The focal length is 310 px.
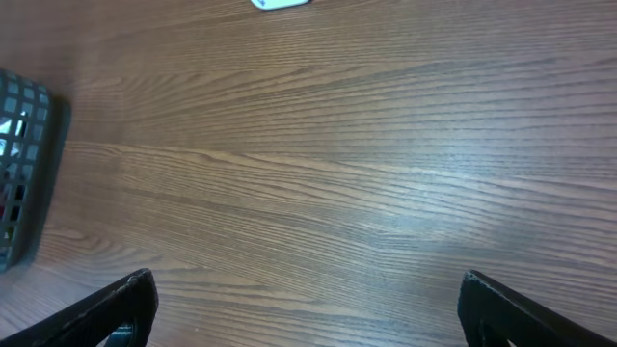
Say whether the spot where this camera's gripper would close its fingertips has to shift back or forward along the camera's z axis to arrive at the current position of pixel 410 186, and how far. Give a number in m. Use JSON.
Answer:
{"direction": "forward", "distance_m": 0.245}

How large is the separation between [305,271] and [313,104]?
207mm

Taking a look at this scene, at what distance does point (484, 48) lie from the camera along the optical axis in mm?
329

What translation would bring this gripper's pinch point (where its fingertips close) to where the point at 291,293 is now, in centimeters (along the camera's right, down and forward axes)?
(-1.7, 11.1, 28.1)

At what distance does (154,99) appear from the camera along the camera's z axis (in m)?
0.519

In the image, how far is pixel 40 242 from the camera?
589mm

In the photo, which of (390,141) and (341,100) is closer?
(390,141)

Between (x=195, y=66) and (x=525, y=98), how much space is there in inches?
17.52

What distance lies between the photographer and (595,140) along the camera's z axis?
28.1 cm

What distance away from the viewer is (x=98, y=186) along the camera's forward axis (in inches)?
21.43

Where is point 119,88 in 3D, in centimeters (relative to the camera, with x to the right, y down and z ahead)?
(-33.8, -15.2, 56.2)

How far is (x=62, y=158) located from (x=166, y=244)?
0.325 metres

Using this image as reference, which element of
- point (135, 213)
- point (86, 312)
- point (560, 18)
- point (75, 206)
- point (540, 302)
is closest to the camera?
point (86, 312)

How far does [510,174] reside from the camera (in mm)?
304

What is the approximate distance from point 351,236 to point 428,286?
0.094 m

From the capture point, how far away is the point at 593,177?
27.8cm

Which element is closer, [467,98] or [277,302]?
[467,98]

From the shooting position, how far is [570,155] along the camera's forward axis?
287 millimetres

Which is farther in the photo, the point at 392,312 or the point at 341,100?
the point at 341,100

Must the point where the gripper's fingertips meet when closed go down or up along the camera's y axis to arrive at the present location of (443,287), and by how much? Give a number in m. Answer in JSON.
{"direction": "down", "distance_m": 0.081}

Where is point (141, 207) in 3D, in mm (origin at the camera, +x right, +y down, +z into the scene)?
(-262, 57, 495)

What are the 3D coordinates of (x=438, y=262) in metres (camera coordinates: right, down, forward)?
(0.135, 0.093, 0.318)

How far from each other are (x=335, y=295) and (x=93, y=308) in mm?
317

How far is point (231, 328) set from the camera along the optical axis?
40.1 cm

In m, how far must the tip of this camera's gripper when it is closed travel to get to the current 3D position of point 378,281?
0.269

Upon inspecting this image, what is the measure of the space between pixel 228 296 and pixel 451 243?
0.281 m

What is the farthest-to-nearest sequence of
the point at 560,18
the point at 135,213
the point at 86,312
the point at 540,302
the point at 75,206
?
1. the point at 75,206
2. the point at 135,213
3. the point at 560,18
4. the point at 540,302
5. the point at 86,312
